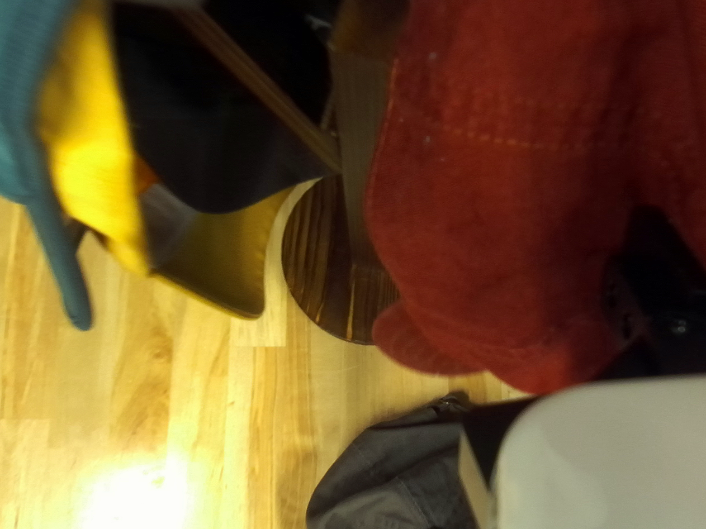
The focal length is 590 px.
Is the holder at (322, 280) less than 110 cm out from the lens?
yes
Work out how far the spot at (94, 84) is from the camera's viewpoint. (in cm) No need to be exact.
17 cm
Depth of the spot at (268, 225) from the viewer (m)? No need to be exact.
0.43 m
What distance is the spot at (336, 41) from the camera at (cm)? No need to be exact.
18 cm
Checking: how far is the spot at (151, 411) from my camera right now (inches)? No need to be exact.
20 in
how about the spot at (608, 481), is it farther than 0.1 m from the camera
no
